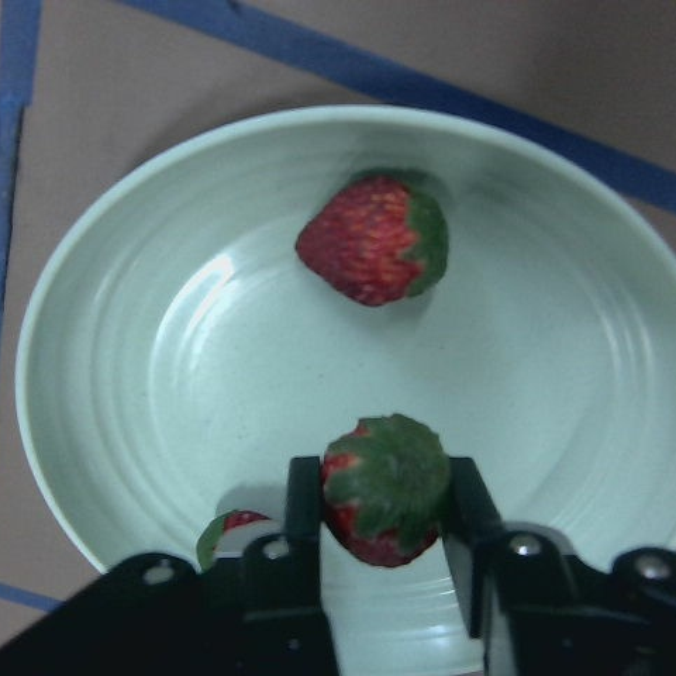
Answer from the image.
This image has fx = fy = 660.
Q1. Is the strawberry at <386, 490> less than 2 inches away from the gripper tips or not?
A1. Yes

